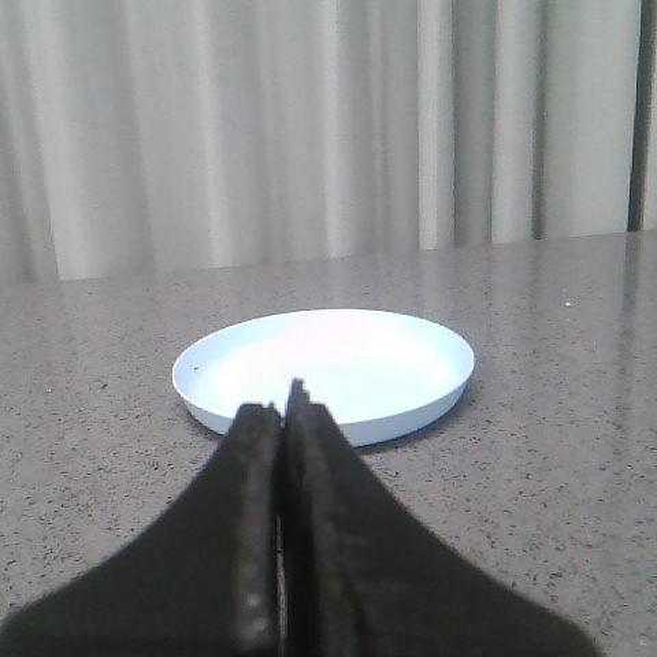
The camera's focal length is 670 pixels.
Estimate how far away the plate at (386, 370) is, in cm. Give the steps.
Physical size: about 18.0 cm
Edge pixels: (177, 360), (464, 386)
Size in the image = sqrt((464 - 177)^2 + (386 - 360)^2) = 288 px
Depth = focal length * physical size / size in the image = 670 * 18.0 / 288 = 41.9 cm
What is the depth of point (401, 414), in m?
0.34
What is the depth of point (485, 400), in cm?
38.9
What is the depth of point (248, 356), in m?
0.47
